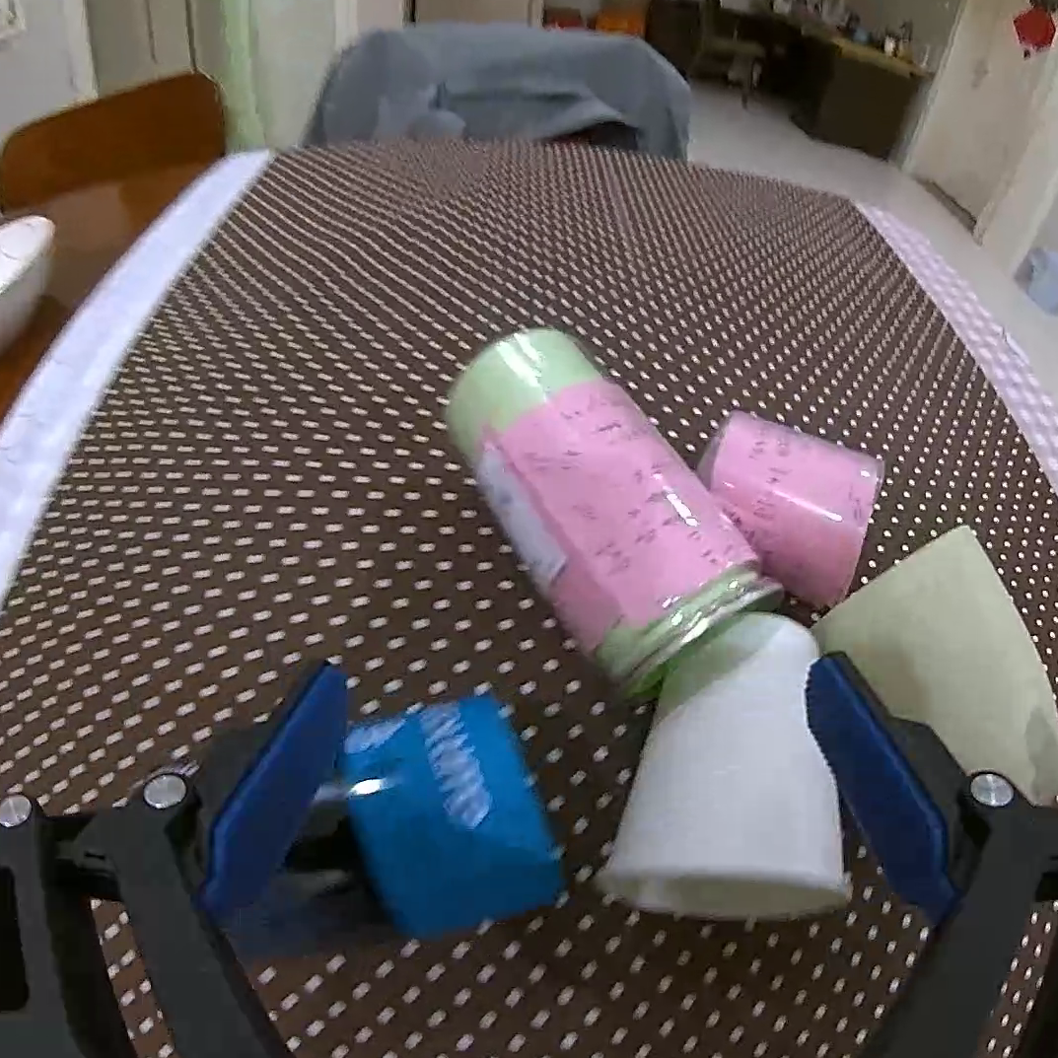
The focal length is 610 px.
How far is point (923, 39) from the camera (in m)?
2.492
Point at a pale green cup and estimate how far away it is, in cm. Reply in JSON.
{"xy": [953, 657], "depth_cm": 15.9}
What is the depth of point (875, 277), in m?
0.452
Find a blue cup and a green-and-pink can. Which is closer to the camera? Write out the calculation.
Blue cup: at (451, 815), depth ≈ 13.3 cm
Green-and-pink can: at (609, 498), depth ≈ 19.5 cm
Depths: 13.3 < 19.5
Closer: blue cup
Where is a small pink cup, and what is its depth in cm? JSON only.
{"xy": [791, 486], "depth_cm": 22.2}
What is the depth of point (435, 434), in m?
0.283
